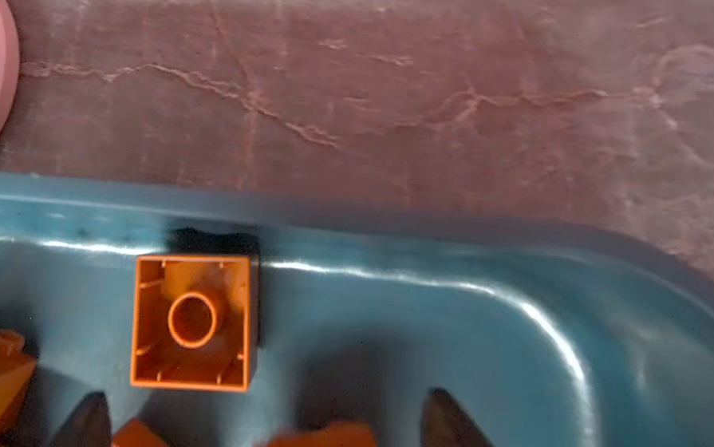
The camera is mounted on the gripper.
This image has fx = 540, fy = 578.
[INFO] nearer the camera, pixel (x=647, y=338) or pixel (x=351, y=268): Pixel (x=647, y=338)
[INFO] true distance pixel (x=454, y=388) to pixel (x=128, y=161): 11.7cm
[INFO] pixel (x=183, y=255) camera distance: 15.4cm
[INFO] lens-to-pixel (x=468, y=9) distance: 17.3cm
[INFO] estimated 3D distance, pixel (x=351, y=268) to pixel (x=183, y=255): 4.9cm
